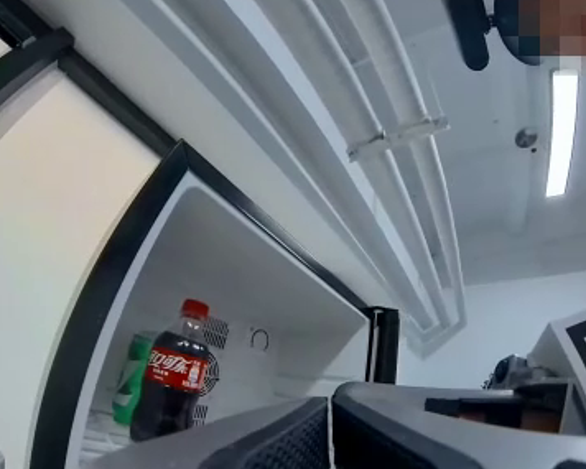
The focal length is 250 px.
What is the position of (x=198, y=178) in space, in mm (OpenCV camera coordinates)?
(-83, -50, 215)

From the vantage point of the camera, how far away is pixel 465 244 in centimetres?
291.4

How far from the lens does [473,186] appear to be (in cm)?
237.1

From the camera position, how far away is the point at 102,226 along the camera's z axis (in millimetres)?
719

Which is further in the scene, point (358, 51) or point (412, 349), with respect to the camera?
point (412, 349)

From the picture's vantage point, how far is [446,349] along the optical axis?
2.299m

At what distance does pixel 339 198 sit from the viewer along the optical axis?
1345mm

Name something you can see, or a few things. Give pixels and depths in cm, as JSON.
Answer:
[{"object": "cola bottle", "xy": [173, 372], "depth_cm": 20.5}]

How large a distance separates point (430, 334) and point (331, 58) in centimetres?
291.6

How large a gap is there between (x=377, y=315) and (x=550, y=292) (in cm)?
312.8

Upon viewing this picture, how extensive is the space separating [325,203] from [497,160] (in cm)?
216.1

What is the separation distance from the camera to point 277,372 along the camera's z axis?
46.4 cm

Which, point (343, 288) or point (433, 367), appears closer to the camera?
point (343, 288)

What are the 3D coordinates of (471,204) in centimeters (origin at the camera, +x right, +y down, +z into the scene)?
(212.4, -41.1, 255.8)

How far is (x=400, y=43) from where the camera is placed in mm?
682

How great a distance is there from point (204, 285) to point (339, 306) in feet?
0.685

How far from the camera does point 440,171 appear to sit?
1013 mm

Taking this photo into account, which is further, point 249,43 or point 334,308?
point 249,43
